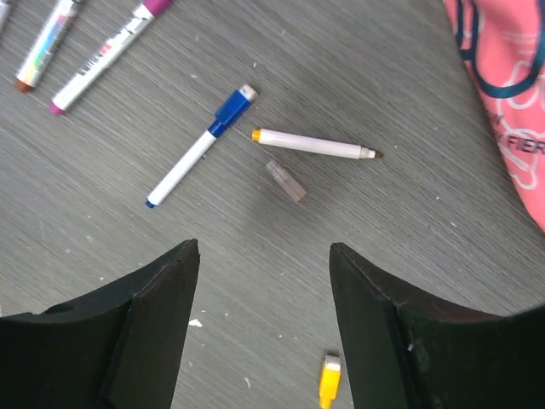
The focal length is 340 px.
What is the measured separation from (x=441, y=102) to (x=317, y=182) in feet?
0.310

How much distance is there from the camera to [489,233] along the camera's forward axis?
22.7cm

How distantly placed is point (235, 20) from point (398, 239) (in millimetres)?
184

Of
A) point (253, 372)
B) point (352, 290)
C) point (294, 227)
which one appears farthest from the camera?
point (253, 372)

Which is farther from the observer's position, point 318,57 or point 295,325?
point 295,325

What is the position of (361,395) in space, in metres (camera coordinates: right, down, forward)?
(0.028, 0.056, 0.099)

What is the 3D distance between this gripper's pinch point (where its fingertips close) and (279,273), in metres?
0.104

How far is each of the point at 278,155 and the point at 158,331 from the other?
158 mm

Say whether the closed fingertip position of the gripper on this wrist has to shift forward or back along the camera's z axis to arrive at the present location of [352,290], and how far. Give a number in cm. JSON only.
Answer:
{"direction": "back", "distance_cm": 4.1}

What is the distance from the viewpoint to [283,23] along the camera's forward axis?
21.5 centimetres

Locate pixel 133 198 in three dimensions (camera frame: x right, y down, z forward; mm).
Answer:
(-101, -7, 250)

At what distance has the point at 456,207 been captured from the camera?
0.226 metres

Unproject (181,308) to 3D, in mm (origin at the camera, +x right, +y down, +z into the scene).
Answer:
(-31, 36, 121)

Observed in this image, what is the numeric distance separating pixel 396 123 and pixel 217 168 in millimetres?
125

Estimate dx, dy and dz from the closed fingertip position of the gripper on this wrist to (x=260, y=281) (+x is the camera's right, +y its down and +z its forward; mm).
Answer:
(-4, 37, 102)

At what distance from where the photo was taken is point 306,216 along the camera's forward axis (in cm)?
23.8

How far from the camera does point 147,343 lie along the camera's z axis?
0.087 meters

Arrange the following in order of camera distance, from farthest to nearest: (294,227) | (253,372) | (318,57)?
(253,372) → (294,227) → (318,57)

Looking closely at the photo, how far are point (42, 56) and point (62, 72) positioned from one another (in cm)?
1.4

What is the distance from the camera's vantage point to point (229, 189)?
0.240 meters

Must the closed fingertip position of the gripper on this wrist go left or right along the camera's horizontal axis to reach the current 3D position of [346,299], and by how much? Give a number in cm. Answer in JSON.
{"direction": "right", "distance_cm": 3.0}

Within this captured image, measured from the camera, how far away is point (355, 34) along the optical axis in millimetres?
212

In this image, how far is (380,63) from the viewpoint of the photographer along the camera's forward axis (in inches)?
8.40

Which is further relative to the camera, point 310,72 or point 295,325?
point 295,325

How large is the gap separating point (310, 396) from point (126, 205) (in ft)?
0.683

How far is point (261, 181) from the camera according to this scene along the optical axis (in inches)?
9.31

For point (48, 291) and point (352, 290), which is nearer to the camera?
point (352, 290)
